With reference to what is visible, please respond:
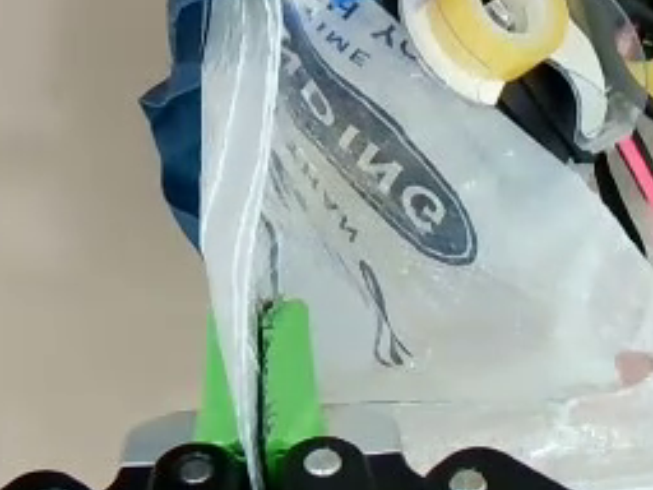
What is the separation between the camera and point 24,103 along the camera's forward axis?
337 millimetres

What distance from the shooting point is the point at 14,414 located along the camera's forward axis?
13.90 inches

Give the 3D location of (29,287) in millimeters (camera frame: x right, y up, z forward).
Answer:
(-116, -18, 347)

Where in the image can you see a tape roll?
(491,3)

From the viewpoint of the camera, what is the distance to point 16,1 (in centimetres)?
33.1

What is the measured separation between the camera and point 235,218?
136 mm

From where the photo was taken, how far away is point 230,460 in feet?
0.379

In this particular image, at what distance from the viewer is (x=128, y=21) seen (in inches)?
13.40

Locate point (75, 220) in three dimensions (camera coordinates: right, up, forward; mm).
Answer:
(-97, 8, 347)

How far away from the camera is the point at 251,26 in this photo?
127 mm

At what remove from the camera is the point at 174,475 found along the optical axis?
0.112m
